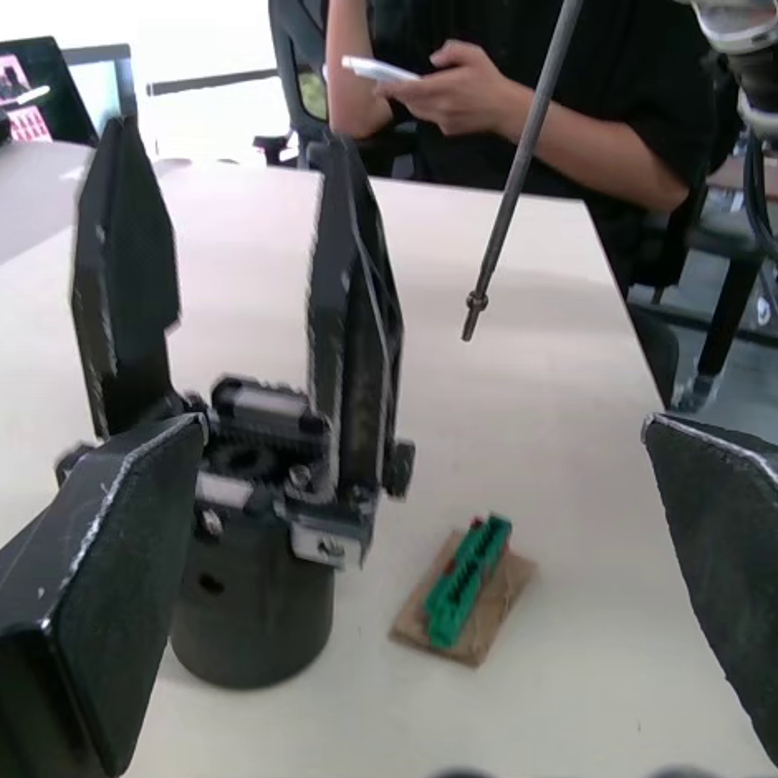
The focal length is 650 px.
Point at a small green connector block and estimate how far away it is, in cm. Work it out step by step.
Pixel: (451, 600)
Edge pixels: (445, 571), (481, 589)
Apparent size = √((481 - 445)² + (589 - 571)²) = 40 px
Real size ≈ 1.2 cm
Distance from the camera = focal length × real size / apparent size = 650 × 1.2 / 40 = 19.5 cm
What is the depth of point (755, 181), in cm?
32.5
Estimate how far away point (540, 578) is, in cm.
21.0
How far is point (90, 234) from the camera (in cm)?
12.7
